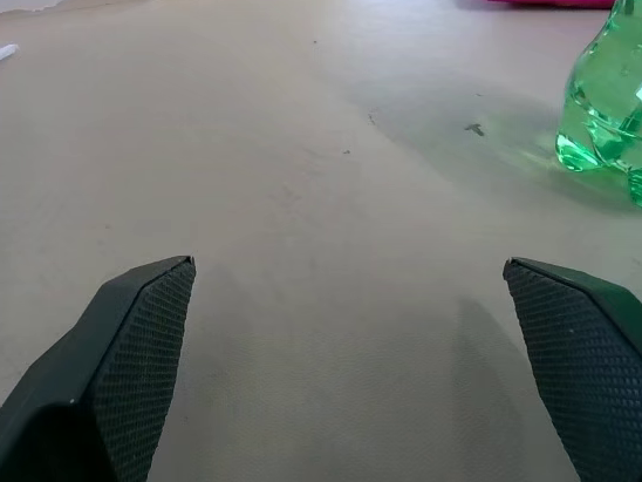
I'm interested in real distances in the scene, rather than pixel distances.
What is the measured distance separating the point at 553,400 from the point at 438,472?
0.026m

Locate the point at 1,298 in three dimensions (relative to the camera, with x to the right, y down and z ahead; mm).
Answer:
(-84, 15, 116)

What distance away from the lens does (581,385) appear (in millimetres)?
76

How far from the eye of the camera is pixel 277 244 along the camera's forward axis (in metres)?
0.136

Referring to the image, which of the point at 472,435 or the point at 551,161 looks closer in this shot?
the point at 472,435

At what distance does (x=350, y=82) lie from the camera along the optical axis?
0.214 m

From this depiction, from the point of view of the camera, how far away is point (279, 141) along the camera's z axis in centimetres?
17.6

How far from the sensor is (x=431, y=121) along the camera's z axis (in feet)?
0.631

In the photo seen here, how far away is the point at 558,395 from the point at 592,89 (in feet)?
0.363

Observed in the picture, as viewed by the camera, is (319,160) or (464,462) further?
(319,160)

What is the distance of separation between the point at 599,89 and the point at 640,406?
119 millimetres

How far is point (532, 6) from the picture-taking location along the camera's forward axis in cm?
31.2

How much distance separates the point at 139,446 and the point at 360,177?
115 mm

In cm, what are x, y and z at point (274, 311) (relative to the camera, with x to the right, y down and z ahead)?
(-1.2, 1.8, 11.7)

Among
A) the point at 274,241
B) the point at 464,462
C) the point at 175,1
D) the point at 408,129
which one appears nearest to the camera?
the point at 464,462

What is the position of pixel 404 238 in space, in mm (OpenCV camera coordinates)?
(25, -1, 140)

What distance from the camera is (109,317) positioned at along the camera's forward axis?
0.067m

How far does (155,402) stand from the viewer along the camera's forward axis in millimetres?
75

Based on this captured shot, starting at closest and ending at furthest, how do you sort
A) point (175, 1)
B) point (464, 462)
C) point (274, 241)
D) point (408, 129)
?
point (464, 462) < point (274, 241) < point (408, 129) < point (175, 1)

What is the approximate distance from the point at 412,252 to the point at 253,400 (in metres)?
0.063

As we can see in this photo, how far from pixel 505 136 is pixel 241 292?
12.9 centimetres

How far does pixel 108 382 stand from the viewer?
60mm

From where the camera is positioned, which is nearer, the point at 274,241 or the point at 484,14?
the point at 274,241
